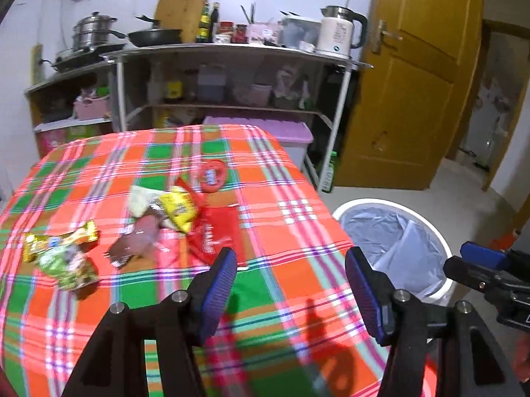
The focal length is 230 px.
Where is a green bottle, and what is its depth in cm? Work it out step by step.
Pixel: (328, 183)
Edge pixels: (325, 192), (337, 154)
Span in the image = sqrt((337 - 325)**2 + (192 - 154)**2) = 40 px
True span ~ 22.4 cm
Distance = focal length * true span / span in the image = 230 * 22.4 / 40 = 128.8 cm
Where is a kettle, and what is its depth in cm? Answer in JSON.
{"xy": [336, 28], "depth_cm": 73.3}
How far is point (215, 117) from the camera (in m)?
1.129
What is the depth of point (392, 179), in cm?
140.3
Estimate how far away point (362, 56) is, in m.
0.974
